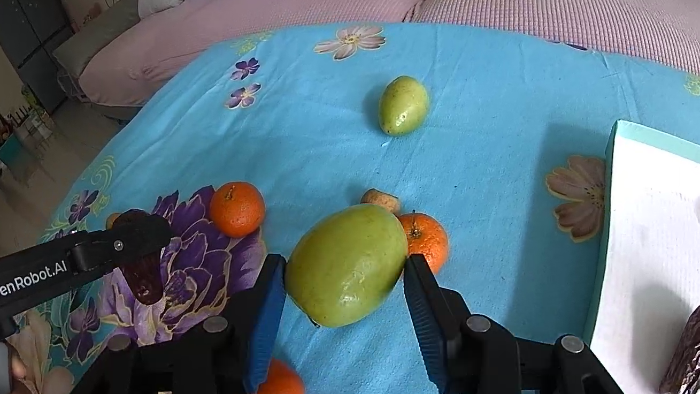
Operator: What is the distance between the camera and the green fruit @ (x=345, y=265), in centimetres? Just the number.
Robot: 10.1
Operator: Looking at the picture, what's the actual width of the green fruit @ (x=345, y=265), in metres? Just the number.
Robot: 0.045
